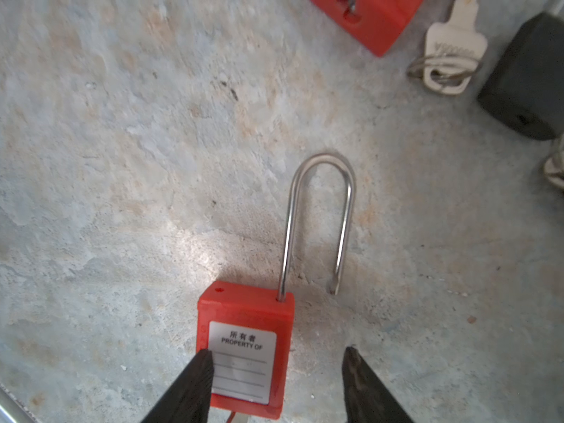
How far forward must the end effector still travel before its fingertips draw level with the shackle at (326, 157), in centimeters? Don't use digits.
Four centimetres
how far ahead along the gripper direction is the red padlock at (376, 21)
Measure in centimeters. Don't use digits.
Four centimetres
gripper axis vs the red padlock at (376, 21): inside 5 centimetres?
No
Is the shackle at (326, 157) left or right of the robot hand?
Right
How far vertically does the shackle at (326, 157) sit from the gripper's forward line, in the gripper's own frame, in centimeters? Don't use digits.
Up: seven centimetres
